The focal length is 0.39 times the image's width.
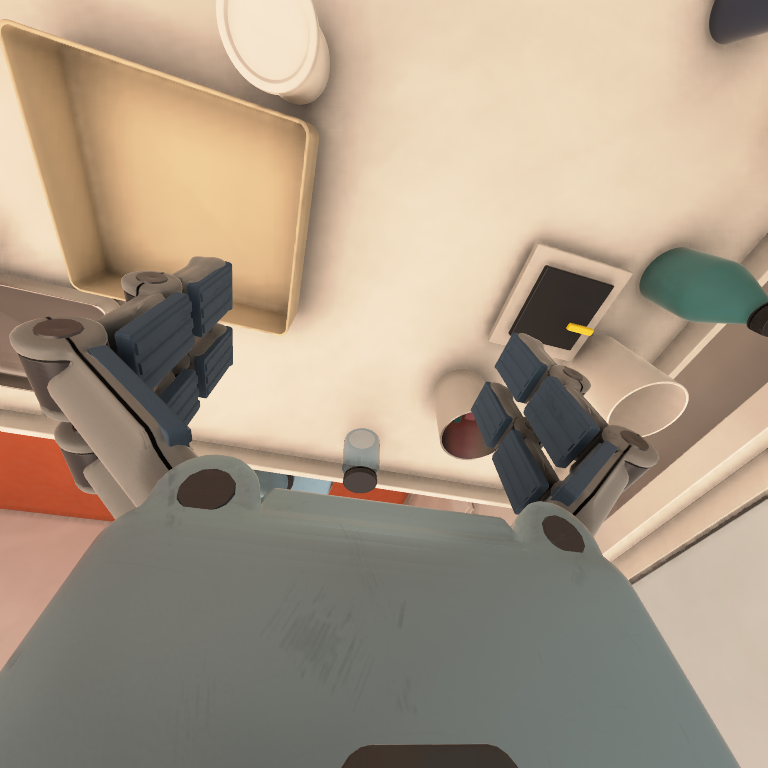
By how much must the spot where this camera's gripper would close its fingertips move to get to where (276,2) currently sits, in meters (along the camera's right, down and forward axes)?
(-0.062, -0.223, 0.055)

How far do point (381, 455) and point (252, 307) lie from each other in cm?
32.7

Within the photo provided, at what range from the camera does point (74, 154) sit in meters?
0.301

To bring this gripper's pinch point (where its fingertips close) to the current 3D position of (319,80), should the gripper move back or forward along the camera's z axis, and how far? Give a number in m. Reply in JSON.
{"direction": "forward", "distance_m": 0.117}

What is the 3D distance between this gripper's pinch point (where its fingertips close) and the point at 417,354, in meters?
0.314

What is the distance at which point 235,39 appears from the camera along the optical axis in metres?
0.211

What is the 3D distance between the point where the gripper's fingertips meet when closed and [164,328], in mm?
81

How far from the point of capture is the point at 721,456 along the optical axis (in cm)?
42.0

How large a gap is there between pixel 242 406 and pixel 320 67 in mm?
417

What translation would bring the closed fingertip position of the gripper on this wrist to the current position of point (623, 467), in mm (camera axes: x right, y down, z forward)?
(73, 40, -59)

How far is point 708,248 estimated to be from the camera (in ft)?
1.247

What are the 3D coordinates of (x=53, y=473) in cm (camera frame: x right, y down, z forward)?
(-181.4, 49.1, 176.3)

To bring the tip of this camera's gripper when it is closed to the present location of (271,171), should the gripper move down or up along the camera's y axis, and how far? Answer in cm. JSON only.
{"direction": "up", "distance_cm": 19.7}

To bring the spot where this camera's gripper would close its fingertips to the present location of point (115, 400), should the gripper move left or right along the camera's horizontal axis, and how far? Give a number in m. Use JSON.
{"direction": "left", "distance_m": 0.043}

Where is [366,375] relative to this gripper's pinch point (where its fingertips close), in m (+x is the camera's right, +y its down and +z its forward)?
(-0.020, 0.004, 0.327)

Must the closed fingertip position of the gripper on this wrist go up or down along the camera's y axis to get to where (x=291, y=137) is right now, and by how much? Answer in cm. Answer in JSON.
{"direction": "up", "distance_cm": 22.0}

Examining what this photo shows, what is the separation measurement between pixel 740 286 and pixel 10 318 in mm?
820

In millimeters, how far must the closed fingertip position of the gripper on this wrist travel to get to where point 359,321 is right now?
286

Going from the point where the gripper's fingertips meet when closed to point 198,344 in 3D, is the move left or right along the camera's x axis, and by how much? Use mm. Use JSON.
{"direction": "left", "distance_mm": 64}

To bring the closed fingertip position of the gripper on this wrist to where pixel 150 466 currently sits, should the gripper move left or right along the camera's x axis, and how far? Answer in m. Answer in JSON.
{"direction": "left", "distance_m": 0.034}
